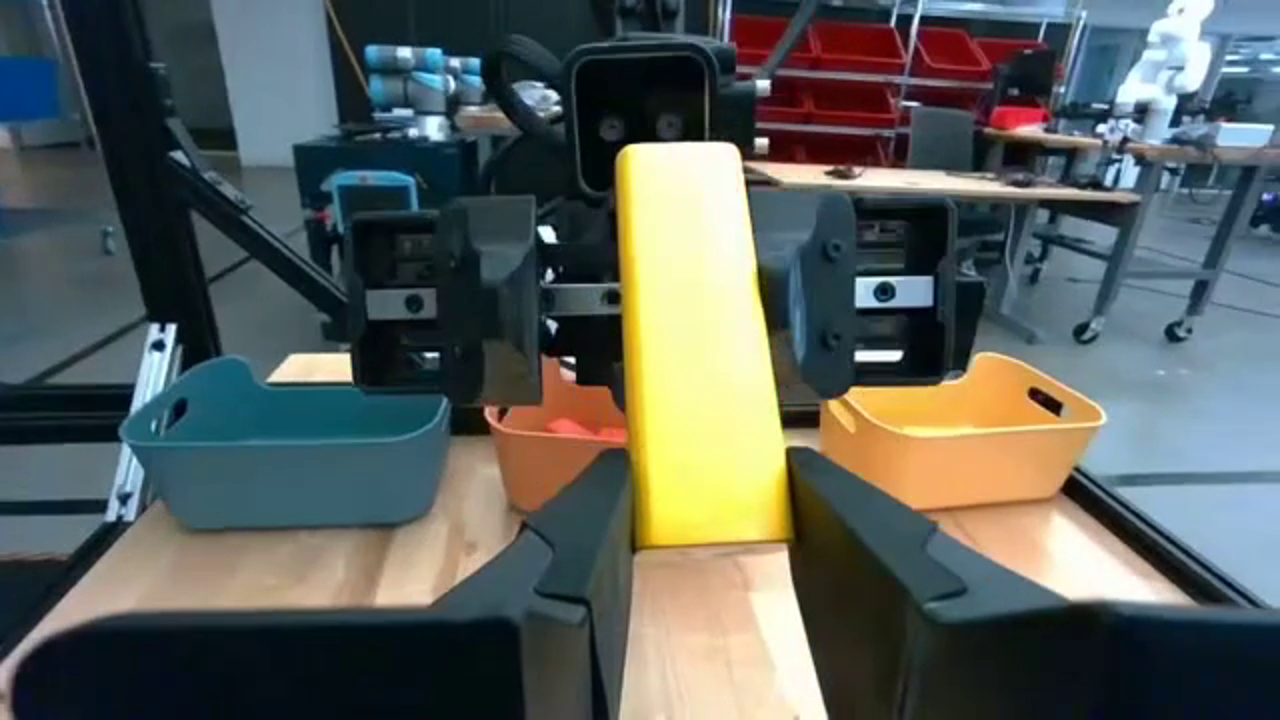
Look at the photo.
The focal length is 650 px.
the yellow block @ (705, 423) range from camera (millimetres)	104
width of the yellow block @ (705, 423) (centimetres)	2.5
